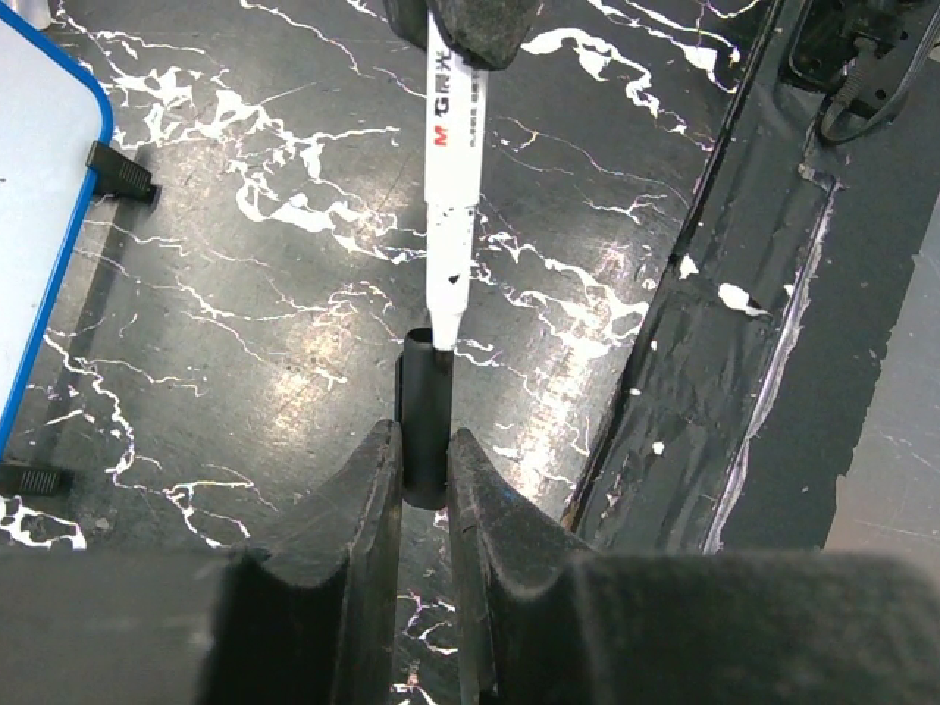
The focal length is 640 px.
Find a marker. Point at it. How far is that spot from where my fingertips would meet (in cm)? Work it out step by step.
Where the fingertips would meet: pixel (423, 434), depth: about 14.9 cm
Marker: pixel (456, 81), depth: about 10.2 cm
Forward = object depth - fingertip depth = 10.2 - 14.9 = -4.7 cm
Right of the fingertips: about 0.6 cm
Down from the fingertips: about -6.2 cm
Distance = sqrt(forward^2 + right^2 + down^2) = sqrt((-4.7)^2 + 0.6^2 + (-6.2)^2) = 7.8 cm
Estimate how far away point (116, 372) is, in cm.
30.5
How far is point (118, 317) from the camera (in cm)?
30.8
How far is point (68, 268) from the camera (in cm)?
31.0
